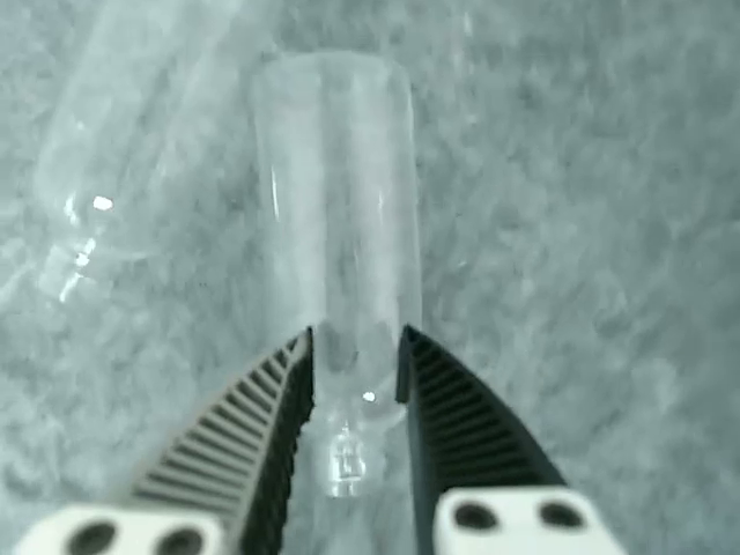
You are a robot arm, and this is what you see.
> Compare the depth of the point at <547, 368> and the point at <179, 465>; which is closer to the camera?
The point at <179, 465>
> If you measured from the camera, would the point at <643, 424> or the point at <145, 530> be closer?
The point at <145, 530>
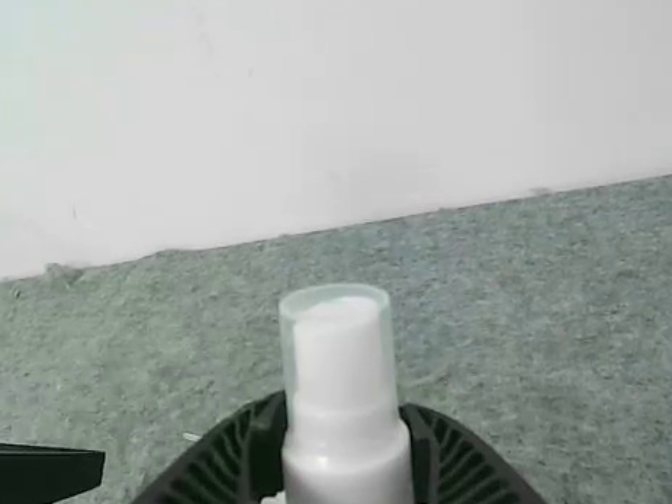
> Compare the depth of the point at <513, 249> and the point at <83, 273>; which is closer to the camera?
The point at <513, 249>
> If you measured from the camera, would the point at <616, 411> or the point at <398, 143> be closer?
The point at <616, 411>
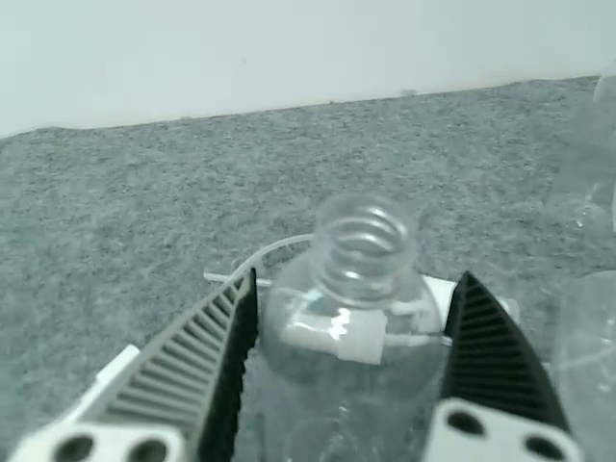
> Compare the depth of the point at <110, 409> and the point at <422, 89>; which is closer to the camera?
The point at <110, 409>
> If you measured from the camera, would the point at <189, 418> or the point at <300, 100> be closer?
The point at <189, 418>
